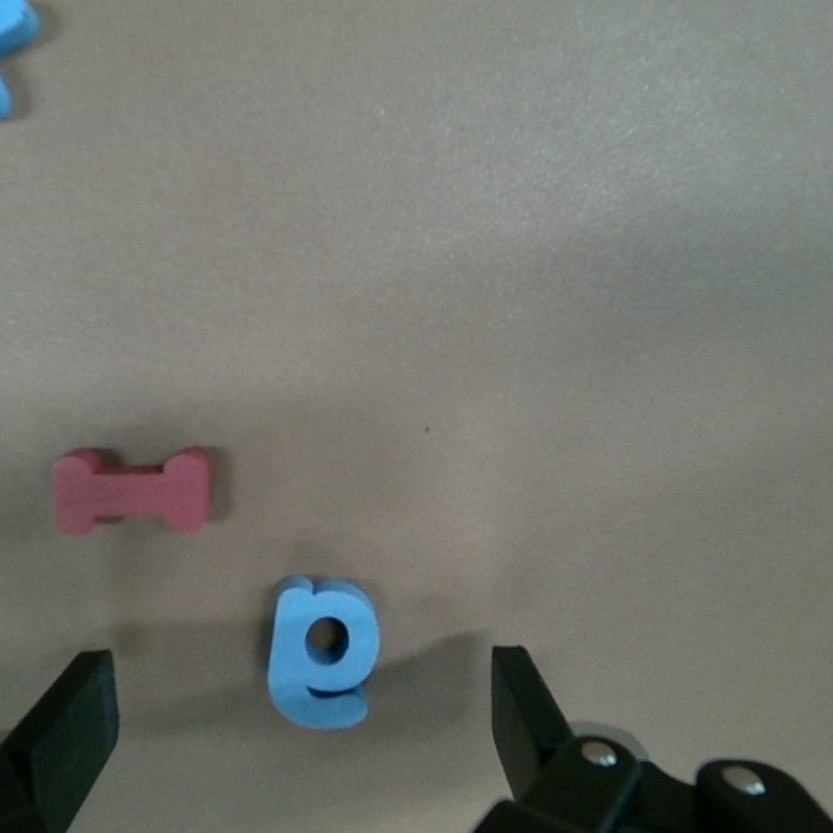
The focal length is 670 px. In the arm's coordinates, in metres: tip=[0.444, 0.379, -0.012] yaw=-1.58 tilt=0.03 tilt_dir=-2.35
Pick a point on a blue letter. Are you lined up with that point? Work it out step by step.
Blue letter: pixel (325, 653)
Going straight down, the gripper lands at: (303, 663)
Error right in the image ≈ 0.005 m
Error up in the image ≈ 0.007 m
Image right, in the arm's axes = (cos(yaw), sin(yaw)) = (cos(-1.58), sin(-1.58)) = (-0.009, -1.000)
Image up, in the arm's axes = (-sin(yaw), cos(yaw)) = (1.000, -0.009)
Move = error right × image right + error up × image up = 0.005 × (-0.009, -1.000) + 0.007 × (1.000, -0.009) = (0.007, -0.005) m
Target = tip + move = (0.444, 0.379) + (0.007, -0.005) = (0.451, 0.374) m
Distance to move = √(0.007² + (-0.005)²) = 0.009 m
Lined up (within 0.02 m)? 0.009 < 0.02, so yes
